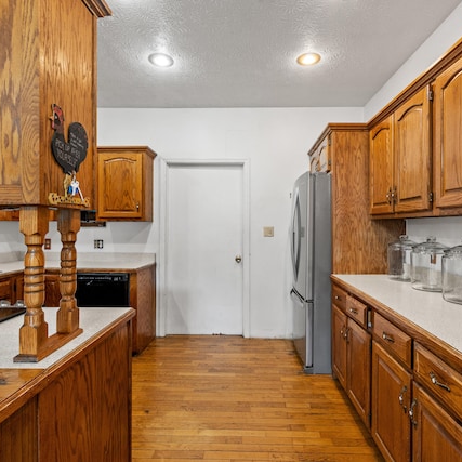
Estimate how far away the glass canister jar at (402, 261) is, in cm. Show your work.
Opposite edges: (404, 235), (396, 280)
True span ≈ 36.2 cm
Apparent span = sqrt((404 - 396)^2 + (280 - 235)^2) = 46 px
Focal length ≈ 320 px
Distance from the camera = focal length * true span / apparent span = 320 * 36.2 / 46 = 251.8 cm
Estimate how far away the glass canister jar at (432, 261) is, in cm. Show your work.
Opposite edges: (432, 237), (423, 291)
True span ≈ 37.4 cm
Apparent span = sqrt((432 - 423)^2 + (291 - 237)^2) = 55 px
Distance from the camera = focal length * true span / apparent span = 320 * 37.4 / 55 = 217.6 cm
